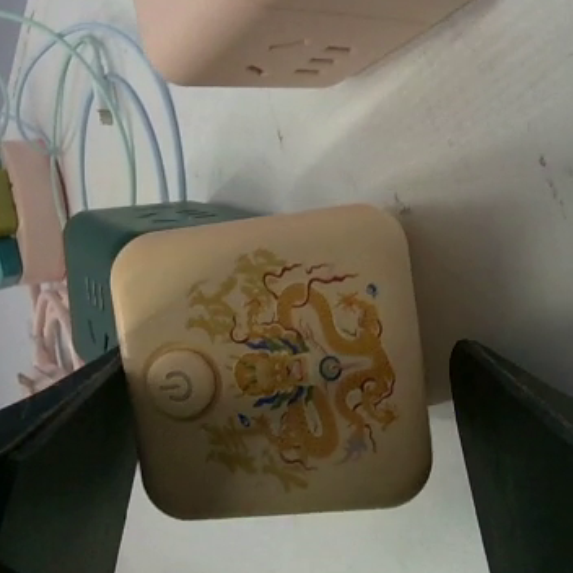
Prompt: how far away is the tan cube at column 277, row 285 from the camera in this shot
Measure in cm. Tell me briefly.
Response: Depth: 11.6 cm.

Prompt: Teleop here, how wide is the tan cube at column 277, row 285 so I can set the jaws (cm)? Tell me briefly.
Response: Maybe 5.5 cm.

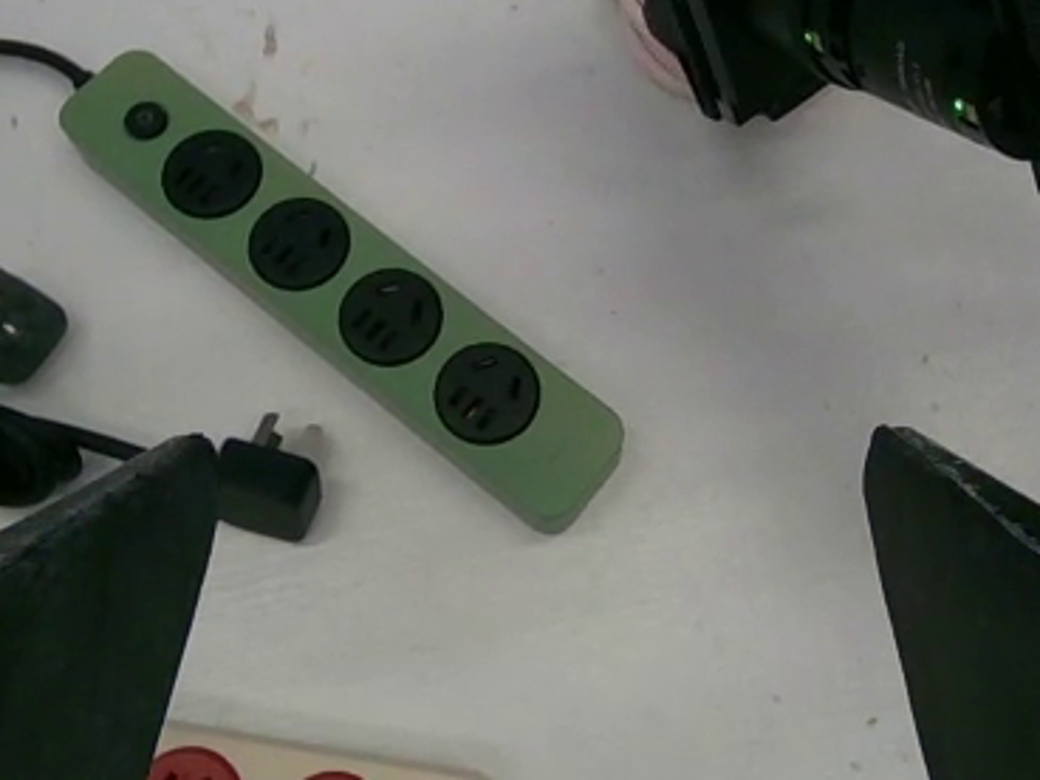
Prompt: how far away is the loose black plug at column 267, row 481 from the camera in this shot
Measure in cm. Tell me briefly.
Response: Depth: 36.3 cm.

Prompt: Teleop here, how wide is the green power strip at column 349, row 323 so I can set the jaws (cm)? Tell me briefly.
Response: Maybe 4.6 cm.

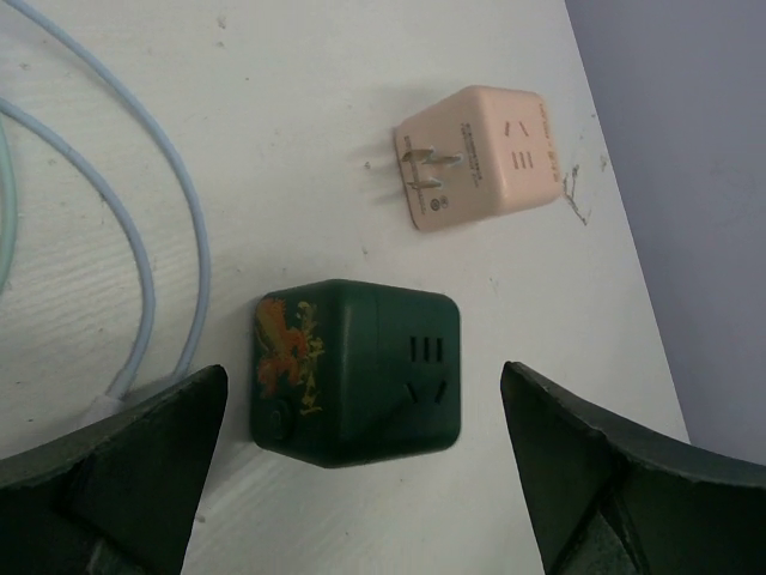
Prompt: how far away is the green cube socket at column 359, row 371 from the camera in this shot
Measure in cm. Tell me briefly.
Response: Depth: 13.5 cm.

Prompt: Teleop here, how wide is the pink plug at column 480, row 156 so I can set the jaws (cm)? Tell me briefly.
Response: Maybe 7.4 cm.

